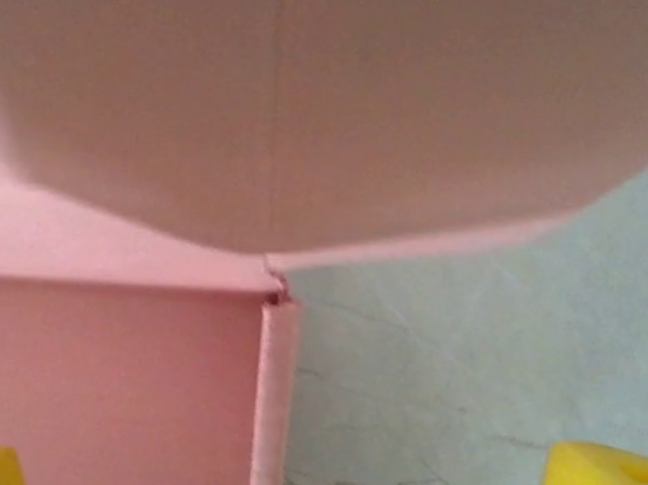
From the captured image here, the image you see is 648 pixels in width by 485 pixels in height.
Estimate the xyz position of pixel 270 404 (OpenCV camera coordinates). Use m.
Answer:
(-0.013, 0.039, 0.155)

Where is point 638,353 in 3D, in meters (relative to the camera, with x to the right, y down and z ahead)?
(0.075, 0.026, 0.161)

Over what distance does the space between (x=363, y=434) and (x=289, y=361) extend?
0.080 feet

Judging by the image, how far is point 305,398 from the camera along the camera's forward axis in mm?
154

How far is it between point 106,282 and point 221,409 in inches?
1.59

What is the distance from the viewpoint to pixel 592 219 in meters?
0.161

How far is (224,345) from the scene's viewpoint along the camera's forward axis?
15.4cm

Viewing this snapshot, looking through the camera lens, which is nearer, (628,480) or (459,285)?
(628,480)

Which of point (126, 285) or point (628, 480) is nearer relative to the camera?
point (628, 480)

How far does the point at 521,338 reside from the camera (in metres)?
0.159

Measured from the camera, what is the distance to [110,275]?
0.479ft

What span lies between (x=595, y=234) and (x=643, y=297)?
19 mm

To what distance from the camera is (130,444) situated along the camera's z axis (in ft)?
0.494

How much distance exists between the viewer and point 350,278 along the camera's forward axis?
0.156 meters

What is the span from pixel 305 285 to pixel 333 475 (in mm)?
45

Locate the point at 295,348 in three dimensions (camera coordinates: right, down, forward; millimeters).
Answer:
(-7, 25, 155)

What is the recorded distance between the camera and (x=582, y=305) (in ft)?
0.527

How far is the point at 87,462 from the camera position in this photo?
5.89 inches

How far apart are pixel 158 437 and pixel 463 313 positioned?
78 mm

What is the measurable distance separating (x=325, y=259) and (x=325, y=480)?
53mm

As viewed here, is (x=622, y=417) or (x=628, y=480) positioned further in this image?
(x=622, y=417)
